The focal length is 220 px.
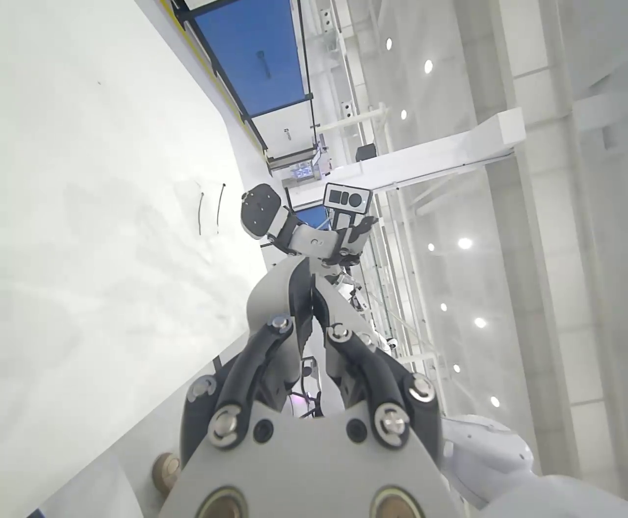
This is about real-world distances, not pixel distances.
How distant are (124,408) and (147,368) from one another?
3.8cm

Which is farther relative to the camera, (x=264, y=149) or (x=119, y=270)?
(x=264, y=149)

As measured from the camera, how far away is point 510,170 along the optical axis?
276.0 centimetres

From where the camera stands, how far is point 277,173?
11.071 ft

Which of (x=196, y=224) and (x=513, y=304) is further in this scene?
(x=513, y=304)

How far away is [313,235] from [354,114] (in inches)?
185.13

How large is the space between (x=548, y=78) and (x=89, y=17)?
385.9 centimetres

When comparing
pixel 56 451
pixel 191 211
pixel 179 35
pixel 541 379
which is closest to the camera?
pixel 56 451

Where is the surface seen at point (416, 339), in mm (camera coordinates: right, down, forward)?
(2290, 1619, 4559)

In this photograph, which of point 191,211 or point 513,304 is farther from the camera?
point 513,304

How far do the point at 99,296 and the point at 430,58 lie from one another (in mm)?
4487

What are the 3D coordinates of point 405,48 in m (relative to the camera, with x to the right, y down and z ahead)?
(1.533, -3.303, 3.380)

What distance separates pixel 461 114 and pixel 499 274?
218.9cm

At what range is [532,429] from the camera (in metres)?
2.898

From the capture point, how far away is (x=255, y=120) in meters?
2.287

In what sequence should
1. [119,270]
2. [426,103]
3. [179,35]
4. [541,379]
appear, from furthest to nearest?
[426,103] → [541,379] → [179,35] → [119,270]

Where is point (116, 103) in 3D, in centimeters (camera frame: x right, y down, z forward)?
(-23.1, -19.2, 26.6)

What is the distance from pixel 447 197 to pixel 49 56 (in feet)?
14.012

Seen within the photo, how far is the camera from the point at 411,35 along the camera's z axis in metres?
3.246

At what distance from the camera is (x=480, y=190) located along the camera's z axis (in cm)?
300.9

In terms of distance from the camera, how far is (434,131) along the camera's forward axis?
3.253m

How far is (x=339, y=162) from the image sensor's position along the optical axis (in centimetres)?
415.3

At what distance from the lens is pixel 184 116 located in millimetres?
419
